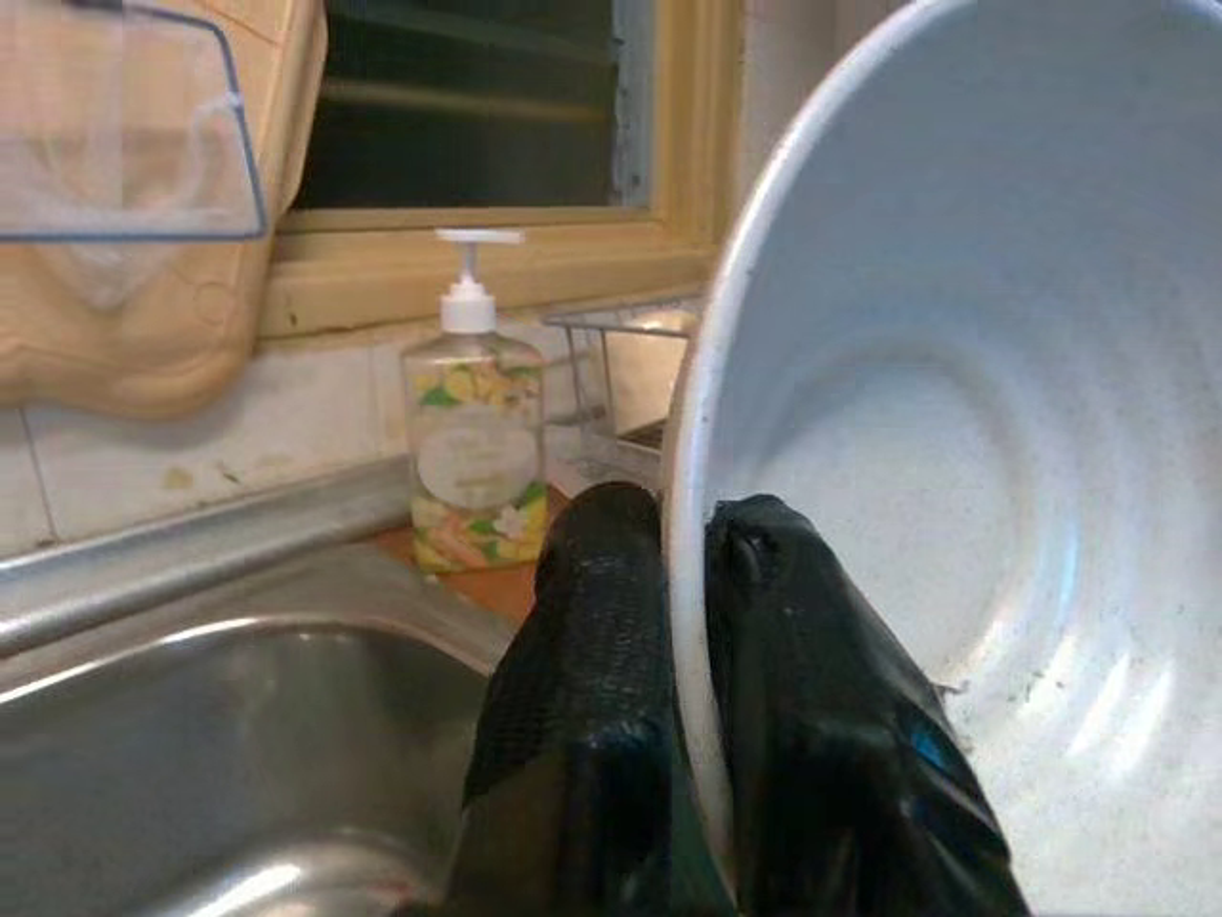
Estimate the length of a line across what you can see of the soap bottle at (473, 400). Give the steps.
True span ≈ 18.2 cm
Endpoints: (471, 229), (476, 567)
Apparent span = √((476 − 471)² + (567 − 229)²) = 338 px
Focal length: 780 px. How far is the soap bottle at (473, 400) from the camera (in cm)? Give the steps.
Distance from the camera = focal length × true span / apparent span = 780 × 18.2 / 338 = 42.0 cm
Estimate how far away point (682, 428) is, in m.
0.074
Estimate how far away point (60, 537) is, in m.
0.393
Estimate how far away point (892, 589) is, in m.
0.139
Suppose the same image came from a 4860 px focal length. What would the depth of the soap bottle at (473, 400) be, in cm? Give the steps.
Distance from the camera = focal length × true span / apparent span = 4860 × 18.2 / 338 = 261.7 cm
